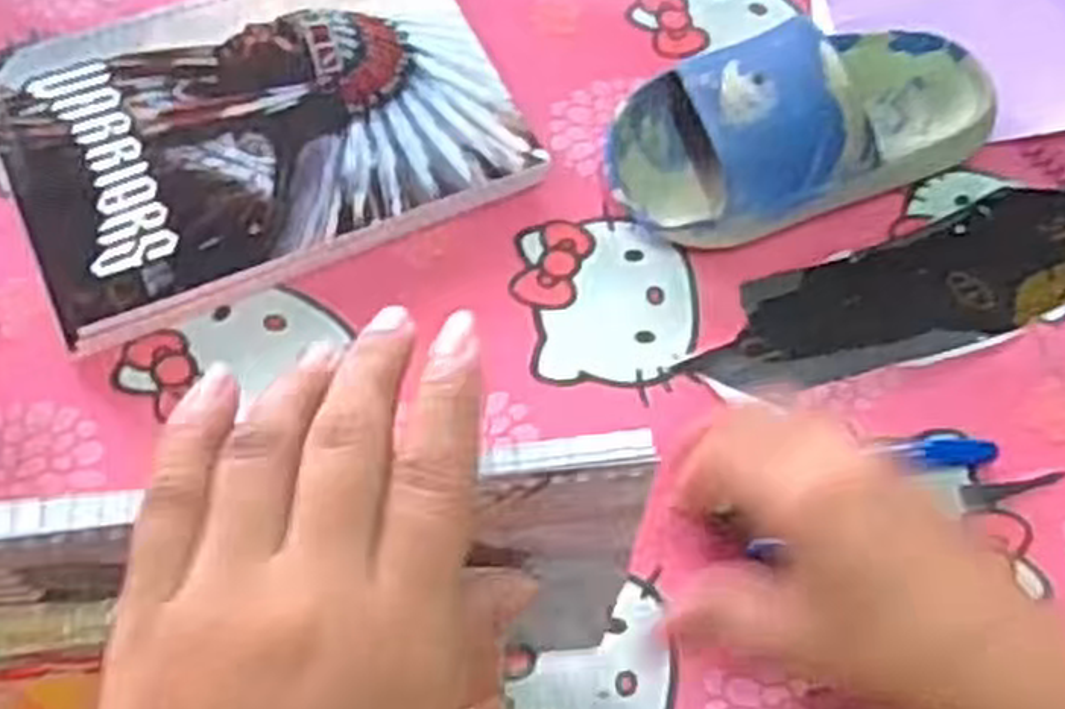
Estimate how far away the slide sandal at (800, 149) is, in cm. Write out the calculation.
Edge pixels: (611, 192), (977, 60)
Real span ≈ 16.5 cm
Span in pixels = √((977 − 611)² + (192 − 60)²) = 389 px
Focal length ≈ 1170 px
Depth = focal length × real span / span in pixels = 1170 × 16.5 / 389 = 49.6 cm
